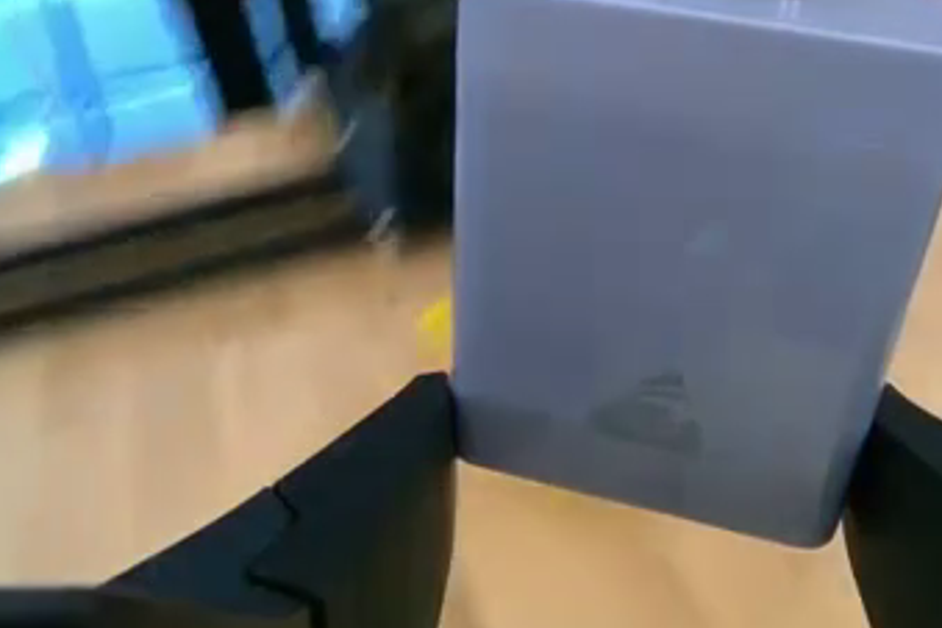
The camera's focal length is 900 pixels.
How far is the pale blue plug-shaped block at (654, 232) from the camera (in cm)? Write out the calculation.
Actual size ≈ 4.3 cm
Endpoints: (457, 200), (915, 275)
Apparent size = √((915 - 457)² + (275 - 200)²) = 464 px
Distance from the camera = focal length · actual size / apparent size = 900 · 4.3 / 464 = 8.3 cm
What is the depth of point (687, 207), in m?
0.081
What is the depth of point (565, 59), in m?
0.078
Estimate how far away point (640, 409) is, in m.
0.092
